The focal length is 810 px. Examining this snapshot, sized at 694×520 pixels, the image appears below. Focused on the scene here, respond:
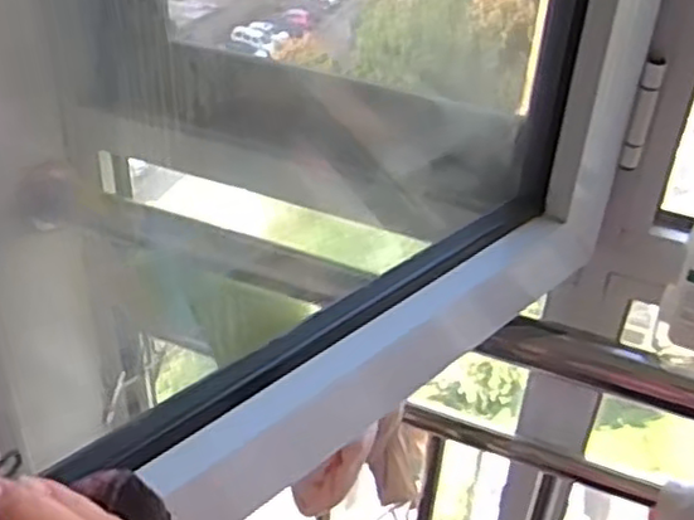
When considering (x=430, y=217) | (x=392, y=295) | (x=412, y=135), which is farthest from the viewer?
(x=412, y=135)

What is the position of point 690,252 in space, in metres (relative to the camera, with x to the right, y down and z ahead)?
(0.286, -0.006, 0.661)

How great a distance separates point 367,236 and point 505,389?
0.240m

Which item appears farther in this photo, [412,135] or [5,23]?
[412,135]

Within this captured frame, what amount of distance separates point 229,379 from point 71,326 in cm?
63.2

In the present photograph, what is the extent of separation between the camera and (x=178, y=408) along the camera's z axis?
0.447m

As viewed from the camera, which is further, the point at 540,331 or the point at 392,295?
the point at 540,331

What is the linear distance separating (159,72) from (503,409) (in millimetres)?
550

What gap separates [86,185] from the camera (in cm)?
95.2

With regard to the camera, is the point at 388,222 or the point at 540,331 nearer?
the point at 540,331

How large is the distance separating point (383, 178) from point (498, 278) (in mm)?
241

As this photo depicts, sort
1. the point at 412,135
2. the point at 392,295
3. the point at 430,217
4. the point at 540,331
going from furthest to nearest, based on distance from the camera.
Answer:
the point at 412,135
the point at 430,217
the point at 540,331
the point at 392,295

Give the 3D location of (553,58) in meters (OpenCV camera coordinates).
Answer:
(0.151, -0.147, 0.582)

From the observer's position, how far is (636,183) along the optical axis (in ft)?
2.210

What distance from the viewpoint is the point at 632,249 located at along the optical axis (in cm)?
71.7

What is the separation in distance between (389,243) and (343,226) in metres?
0.065

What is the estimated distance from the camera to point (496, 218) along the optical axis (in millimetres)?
615

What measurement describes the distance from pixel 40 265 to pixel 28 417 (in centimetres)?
20.2

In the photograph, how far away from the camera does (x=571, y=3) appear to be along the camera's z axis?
55.0 centimetres

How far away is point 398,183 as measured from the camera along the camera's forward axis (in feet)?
3.057

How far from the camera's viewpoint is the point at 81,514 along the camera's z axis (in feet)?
1.107

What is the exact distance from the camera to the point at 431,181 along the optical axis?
86.5 cm

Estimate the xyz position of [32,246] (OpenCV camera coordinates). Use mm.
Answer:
(-365, -17, 951)
